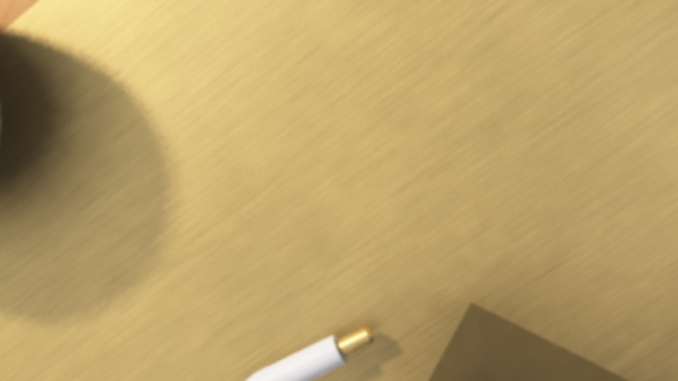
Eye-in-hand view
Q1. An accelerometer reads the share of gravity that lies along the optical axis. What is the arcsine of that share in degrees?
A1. 82

